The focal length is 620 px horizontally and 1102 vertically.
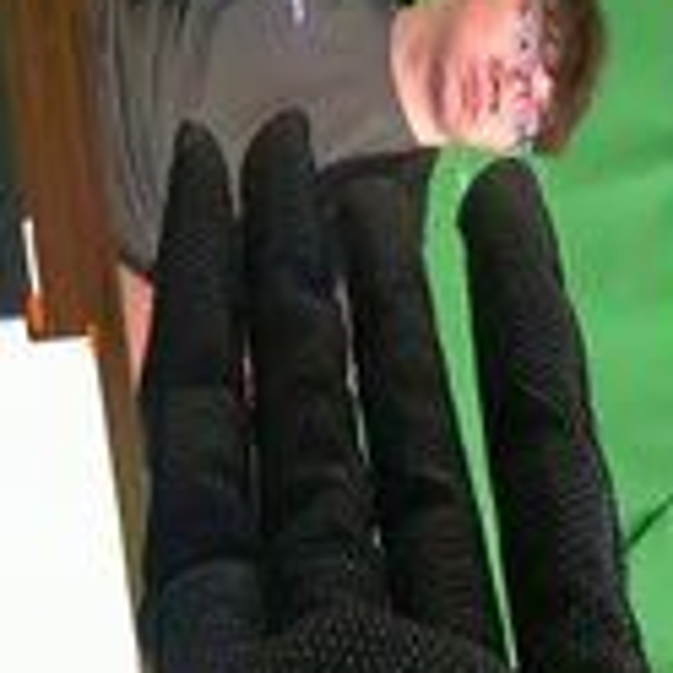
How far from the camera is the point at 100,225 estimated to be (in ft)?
1.524

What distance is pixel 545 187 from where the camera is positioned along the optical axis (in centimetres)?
123.6

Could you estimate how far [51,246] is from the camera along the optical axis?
38.7 centimetres

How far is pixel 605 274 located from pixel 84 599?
1120 mm

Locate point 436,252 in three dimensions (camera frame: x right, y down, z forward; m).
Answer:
(0.211, -0.098, 1.265)

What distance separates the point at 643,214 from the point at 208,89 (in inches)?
34.60

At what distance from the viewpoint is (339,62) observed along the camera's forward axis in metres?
0.884

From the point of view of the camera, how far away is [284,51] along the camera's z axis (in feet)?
2.858

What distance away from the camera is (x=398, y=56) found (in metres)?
0.901

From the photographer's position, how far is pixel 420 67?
0.892 meters

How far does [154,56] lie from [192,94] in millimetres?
56

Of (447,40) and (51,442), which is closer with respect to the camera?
(51,442)

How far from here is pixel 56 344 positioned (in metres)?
0.380

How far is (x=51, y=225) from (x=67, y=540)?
109mm

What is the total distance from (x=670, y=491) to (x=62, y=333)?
1177mm

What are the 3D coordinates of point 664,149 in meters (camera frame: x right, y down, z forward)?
(0.678, -0.218, 1.209)

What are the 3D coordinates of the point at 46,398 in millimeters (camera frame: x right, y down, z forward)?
(-162, 20, 359)

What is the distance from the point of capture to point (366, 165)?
90.1cm

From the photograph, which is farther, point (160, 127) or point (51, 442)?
point (160, 127)

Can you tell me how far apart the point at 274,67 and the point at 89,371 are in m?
0.511
